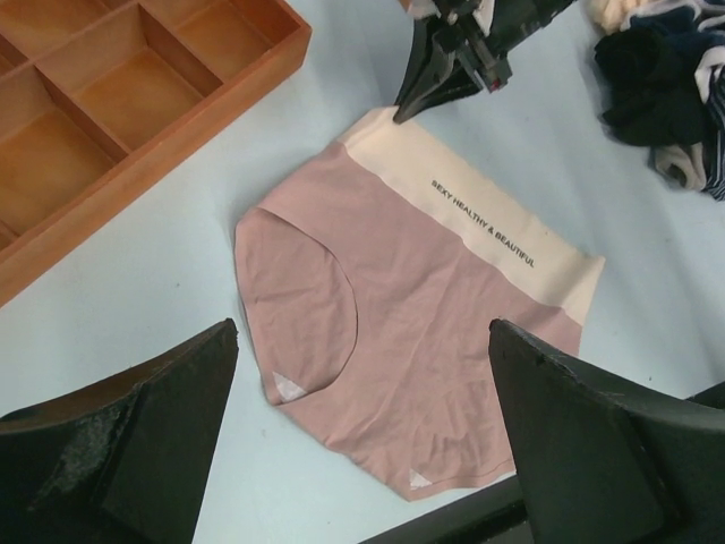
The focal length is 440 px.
Distance from the claw tips to the soft pale pink-beige cloth underwear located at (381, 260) is estimated at 0.231 m.
